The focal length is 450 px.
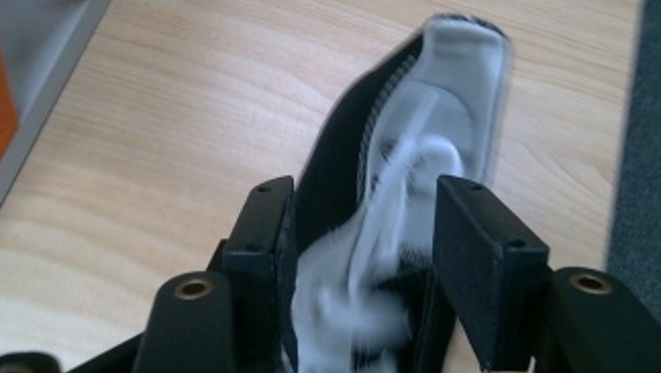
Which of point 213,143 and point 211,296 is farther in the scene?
point 213,143

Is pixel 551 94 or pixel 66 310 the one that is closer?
pixel 66 310

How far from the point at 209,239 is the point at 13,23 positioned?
0.14 m

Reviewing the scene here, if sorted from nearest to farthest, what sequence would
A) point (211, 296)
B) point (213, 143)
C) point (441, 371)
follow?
point (211, 296) → point (441, 371) → point (213, 143)

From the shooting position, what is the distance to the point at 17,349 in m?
0.18

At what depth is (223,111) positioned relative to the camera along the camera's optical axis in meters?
0.21

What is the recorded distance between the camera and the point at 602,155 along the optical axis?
8.38 inches

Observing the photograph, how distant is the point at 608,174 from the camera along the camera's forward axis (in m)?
0.21

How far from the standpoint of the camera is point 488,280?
0.245 ft

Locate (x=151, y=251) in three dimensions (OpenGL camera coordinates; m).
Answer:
(-0.079, -0.029, -0.196)

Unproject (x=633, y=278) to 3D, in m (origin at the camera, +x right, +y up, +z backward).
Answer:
(0.574, -0.174, -0.837)

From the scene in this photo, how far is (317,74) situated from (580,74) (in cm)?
13.4

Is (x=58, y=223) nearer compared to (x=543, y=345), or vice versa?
(x=543, y=345)

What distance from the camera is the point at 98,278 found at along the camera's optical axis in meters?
0.19

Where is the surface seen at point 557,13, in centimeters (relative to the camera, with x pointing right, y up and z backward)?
(12.1, 9.2, -23.3)

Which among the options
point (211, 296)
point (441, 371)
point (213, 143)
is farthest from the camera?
point (213, 143)

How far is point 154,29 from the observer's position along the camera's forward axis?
22.4 centimetres

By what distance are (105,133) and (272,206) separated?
0.15 m

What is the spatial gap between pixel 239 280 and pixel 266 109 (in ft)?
0.50

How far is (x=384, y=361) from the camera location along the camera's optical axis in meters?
0.16

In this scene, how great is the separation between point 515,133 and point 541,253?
0.522ft

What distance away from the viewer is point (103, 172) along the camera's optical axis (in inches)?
8.05

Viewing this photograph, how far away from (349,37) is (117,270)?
15.6 cm
